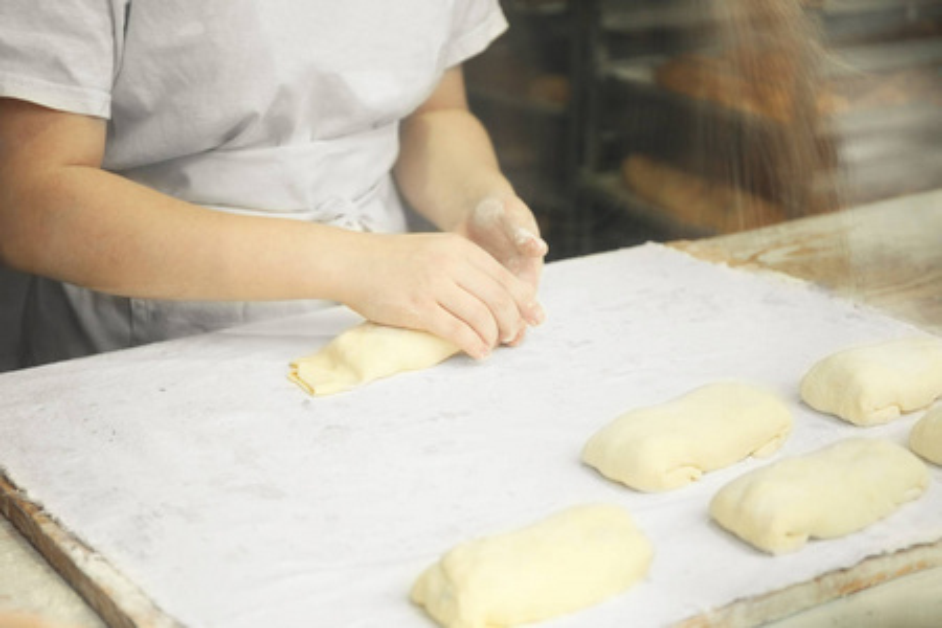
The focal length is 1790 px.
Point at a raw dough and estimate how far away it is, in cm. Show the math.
Position in the image: (819, 495)
Edges: (716, 520), (926, 467)
Apparent size = √((926 - 716)² + (520 - 467)²) = 217 px
Real size ≈ 16.0 cm
Depth = focal length · real size / apparent size = 1790 · 16.0 / 217 = 132.0 cm
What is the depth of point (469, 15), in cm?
190.7
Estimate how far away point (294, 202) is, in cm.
175.8
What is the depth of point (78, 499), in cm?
137.2
